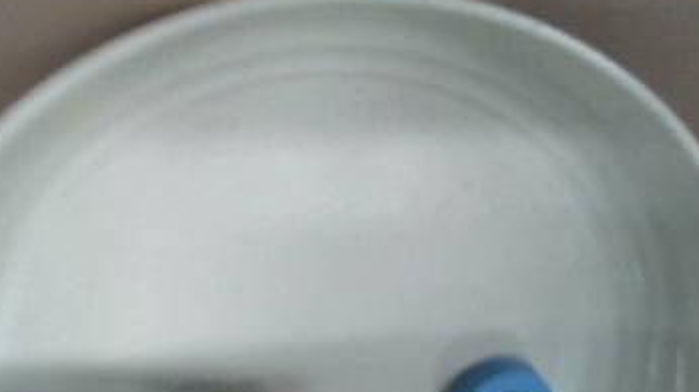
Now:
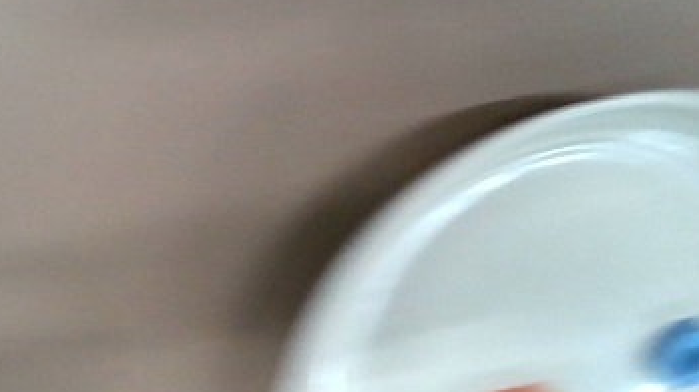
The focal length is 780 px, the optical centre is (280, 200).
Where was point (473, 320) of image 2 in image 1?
[187, 301]
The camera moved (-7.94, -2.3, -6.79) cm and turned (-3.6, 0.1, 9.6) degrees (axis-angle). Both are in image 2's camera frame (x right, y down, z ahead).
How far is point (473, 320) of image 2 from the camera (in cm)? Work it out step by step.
Same point in image 1: (187, 301)
Lens distortion: small
Without the rotation = (187, 301) rotated by (3.6, -0.1, -9.6) degrees = (200, 266)
Parallax in x = 200 - 473 = -273 px
Pixels from centre = 200 - 280 = -80 px
Depth = (focal length × move right - pixels from centre × move ahead) / parallax = (780 × (-7.94) - (-80) × (-6.79)) / (-273) = (-6193.2 - 543.2) / (-273) = -6736.4 / (-273) = 24.7 cm
